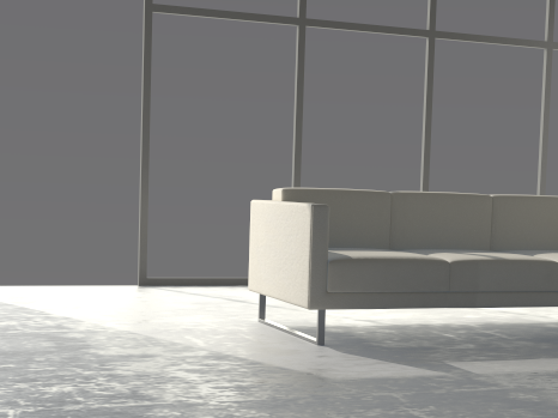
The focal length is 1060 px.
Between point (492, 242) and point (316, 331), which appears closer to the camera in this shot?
point (316, 331)

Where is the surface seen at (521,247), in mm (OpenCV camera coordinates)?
(1245, 198, 5421)

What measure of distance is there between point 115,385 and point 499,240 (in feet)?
8.51

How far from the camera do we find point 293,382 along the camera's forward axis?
3556 mm

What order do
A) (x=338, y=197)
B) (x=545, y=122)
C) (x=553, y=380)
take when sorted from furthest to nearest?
(x=545, y=122) > (x=338, y=197) > (x=553, y=380)

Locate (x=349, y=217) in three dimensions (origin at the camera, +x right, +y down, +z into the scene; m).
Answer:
(0.34, 0.04, 5.08)

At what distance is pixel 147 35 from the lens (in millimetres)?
6709

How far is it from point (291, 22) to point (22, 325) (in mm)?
3109

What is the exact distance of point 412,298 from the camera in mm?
4556

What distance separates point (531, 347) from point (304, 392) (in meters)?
1.52

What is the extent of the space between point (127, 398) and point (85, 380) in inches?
12.8

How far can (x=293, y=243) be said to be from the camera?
4.57 meters

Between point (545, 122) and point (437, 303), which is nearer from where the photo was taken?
point (437, 303)

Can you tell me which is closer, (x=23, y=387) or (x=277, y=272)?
(x=23, y=387)

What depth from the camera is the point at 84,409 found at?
9.99ft

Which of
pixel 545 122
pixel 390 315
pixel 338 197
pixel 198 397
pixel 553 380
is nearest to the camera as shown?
pixel 198 397

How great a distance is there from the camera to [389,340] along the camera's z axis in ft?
15.2

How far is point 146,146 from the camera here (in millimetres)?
6723

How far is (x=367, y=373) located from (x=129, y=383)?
2.86 ft

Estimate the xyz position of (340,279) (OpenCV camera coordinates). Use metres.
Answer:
(0.26, 0.30, 4.42)

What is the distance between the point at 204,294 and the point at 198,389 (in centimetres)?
301

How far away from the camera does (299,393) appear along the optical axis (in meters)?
3.37

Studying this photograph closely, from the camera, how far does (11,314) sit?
5143 mm
